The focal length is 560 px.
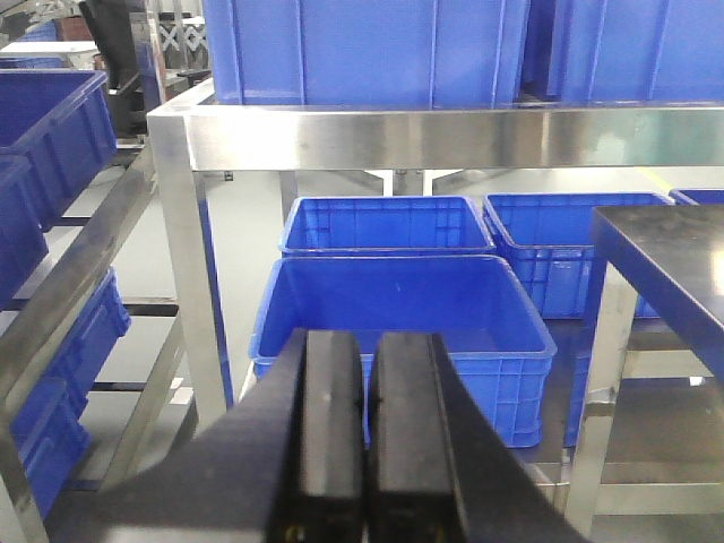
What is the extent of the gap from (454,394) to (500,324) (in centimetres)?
93.2

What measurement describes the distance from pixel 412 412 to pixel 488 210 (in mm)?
1210

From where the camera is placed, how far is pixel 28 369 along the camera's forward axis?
0.73 m

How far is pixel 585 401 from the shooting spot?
691 mm

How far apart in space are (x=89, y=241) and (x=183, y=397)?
0.61 m

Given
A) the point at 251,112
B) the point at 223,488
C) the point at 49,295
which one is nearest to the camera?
the point at 223,488

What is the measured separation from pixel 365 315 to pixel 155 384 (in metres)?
0.46

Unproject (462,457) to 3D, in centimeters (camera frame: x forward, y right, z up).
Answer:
(7.6, 1.6, -2.9)

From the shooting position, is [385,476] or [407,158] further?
[407,158]

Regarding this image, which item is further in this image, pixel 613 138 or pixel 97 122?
pixel 97 122

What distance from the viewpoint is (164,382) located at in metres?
1.18

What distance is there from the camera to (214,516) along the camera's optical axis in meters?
0.06

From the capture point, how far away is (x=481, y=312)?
1.05 metres

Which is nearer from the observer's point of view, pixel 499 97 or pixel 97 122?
pixel 499 97

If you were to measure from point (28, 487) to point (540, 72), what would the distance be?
2.719 ft

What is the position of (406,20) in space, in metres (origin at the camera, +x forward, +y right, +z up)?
(0.558, 0.059, 0.224)

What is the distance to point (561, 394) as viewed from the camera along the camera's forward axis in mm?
918

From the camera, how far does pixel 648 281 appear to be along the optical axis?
1.623 feet

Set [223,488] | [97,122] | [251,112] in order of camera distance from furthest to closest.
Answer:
[97,122]
[251,112]
[223,488]

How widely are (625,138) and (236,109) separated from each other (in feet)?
1.27

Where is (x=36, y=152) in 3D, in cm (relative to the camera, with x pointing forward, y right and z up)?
(91.6, -50.1, 15.3)

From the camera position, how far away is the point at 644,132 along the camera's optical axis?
0.55 meters

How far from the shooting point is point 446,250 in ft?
3.40
